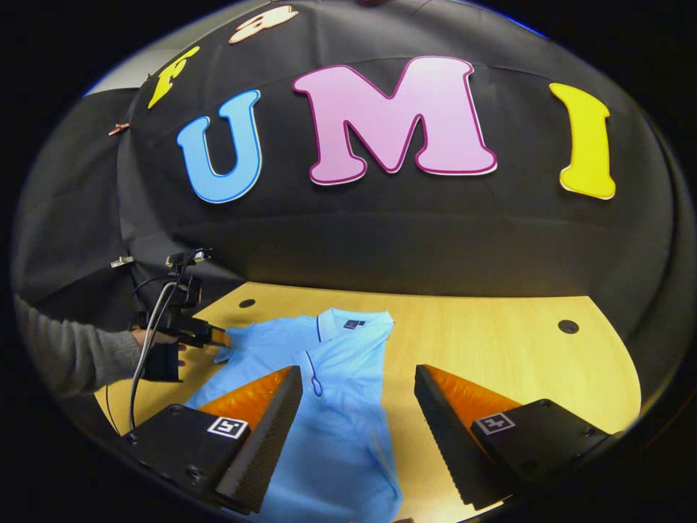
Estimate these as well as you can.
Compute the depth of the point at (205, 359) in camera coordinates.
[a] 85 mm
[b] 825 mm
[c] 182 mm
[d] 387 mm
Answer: d
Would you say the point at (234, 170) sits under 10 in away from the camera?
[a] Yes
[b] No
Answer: b
